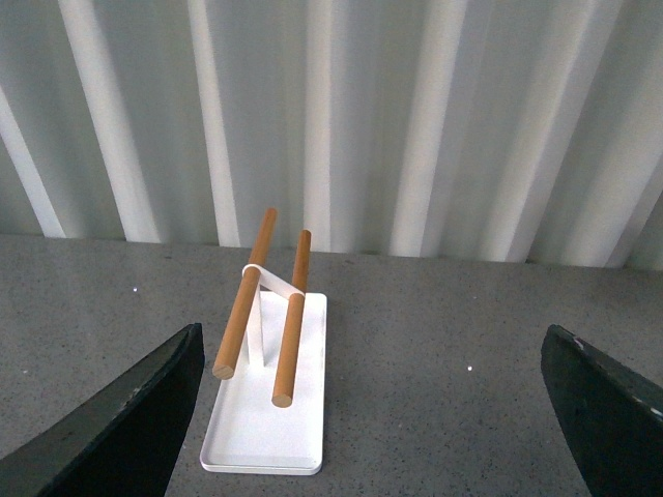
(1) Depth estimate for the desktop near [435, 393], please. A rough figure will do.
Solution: 444 mm.
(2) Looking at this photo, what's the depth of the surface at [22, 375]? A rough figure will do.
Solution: 439 mm.
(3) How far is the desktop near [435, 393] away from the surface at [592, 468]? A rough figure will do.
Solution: 381 mm.
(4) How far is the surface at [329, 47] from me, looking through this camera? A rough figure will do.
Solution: 504 mm.
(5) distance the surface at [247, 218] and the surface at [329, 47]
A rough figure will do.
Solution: 283 mm.
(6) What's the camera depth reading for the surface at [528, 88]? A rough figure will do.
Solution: 548 mm.
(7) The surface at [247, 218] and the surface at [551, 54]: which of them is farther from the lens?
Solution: The surface at [247, 218].
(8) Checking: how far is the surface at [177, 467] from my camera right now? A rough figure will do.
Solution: 362 mm.
